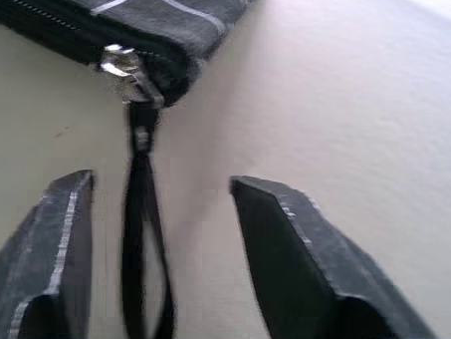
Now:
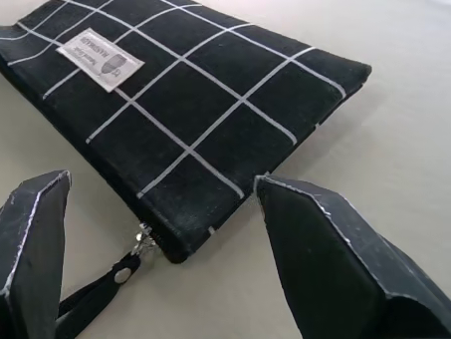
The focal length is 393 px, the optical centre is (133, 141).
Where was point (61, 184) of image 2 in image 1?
on the gripper
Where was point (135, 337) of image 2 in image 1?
out of view
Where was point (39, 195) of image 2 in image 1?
on the gripper
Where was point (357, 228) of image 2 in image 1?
on the gripper
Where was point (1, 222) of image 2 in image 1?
on the gripper
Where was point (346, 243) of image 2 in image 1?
on the gripper
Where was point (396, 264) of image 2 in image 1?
on the gripper
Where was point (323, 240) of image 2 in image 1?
on the gripper
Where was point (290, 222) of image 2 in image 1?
on the gripper
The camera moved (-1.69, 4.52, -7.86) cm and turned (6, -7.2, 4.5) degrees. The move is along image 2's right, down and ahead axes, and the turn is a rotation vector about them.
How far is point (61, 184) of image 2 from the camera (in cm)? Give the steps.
Match in image 1: it moves with the camera, so can't triangulate
Depth by eye ≈ 9.1 cm
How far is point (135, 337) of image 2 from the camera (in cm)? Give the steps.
Match in image 1: out of view, so can't triangulate
Depth by eye ≈ 14.6 cm
